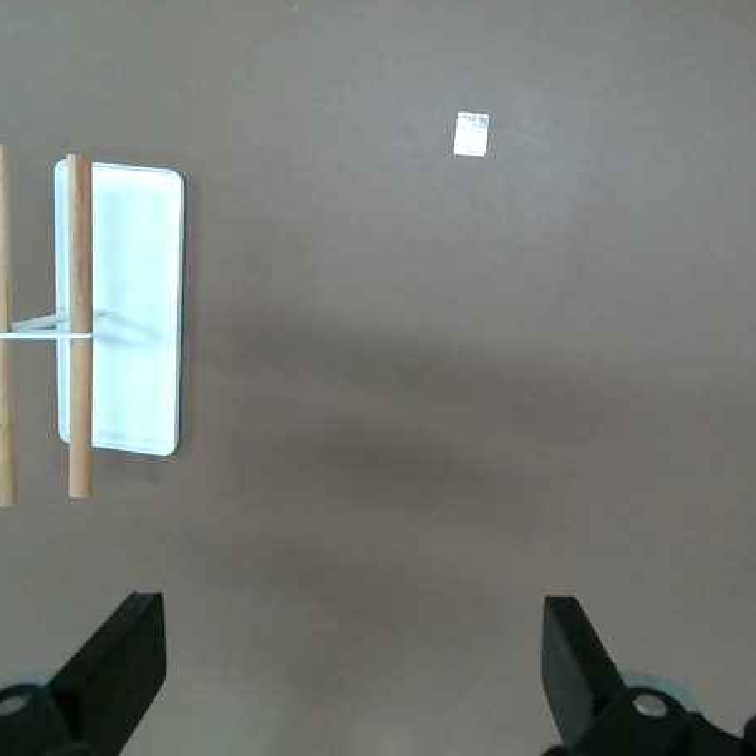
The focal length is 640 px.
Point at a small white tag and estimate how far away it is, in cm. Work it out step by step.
Pixel: (470, 135)
Edges: (469, 154), (473, 113)
Size in the image = √((473 - 469)² + (154 - 113)²) = 41 px
Actual size ≈ 3.0 cm
Distance from the camera = focal length × actual size / size in the image = 640 × 3.0 / 41 = 46.8 cm
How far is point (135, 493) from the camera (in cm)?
57.6
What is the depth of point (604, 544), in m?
0.546
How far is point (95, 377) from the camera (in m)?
0.549
